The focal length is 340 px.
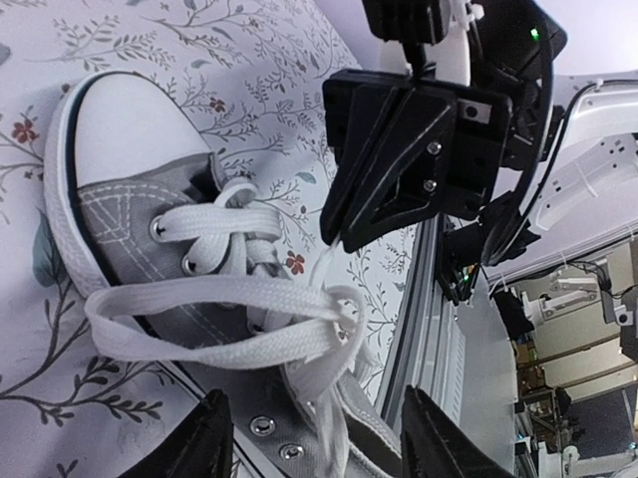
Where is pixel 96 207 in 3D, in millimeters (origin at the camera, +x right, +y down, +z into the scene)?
(-72, -9, 95)

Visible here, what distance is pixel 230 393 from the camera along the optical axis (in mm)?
108

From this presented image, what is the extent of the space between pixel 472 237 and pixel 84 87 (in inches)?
19.89

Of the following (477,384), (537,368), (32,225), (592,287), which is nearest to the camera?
(32,225)

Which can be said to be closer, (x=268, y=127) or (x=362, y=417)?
(x=362, y=417)

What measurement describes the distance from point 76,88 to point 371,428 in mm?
187

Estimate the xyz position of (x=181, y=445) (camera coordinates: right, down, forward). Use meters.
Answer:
(-0.030, 0.047, 0.062)

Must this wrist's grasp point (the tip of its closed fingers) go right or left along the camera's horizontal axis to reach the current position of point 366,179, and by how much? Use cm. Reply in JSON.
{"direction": "right", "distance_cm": 1.9}

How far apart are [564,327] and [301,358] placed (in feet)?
17.250

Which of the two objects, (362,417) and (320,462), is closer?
(320,462)

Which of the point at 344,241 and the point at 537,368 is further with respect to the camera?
the point at 537,368

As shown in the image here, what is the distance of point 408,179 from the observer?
0.529ft

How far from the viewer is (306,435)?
4.42 inches

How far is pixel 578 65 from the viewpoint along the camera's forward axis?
46.0cm

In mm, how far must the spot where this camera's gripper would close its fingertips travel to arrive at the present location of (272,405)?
25

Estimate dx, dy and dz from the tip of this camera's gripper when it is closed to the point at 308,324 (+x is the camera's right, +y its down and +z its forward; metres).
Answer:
(-0.002, -0.026, 0.001)

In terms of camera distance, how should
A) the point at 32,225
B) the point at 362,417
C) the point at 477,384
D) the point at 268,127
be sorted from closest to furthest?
the point at 32,225 < the point at 362,417 < the point at 268,127 < the point at 477,384

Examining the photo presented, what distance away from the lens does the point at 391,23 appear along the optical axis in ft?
0.407

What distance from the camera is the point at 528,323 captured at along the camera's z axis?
830mm

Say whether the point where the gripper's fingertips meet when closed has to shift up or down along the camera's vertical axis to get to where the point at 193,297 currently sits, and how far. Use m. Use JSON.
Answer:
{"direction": "up", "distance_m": 0.034}

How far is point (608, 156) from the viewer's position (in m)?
0.306

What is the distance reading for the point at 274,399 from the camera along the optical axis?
4.36 inches

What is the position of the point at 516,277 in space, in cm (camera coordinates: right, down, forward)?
(47.1, 10.1, 70.0)

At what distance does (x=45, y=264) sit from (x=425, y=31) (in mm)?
179

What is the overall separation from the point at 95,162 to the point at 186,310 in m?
0.060

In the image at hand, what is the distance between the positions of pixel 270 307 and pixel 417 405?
0.159 feet

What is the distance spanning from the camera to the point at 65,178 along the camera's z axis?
0.308 feet
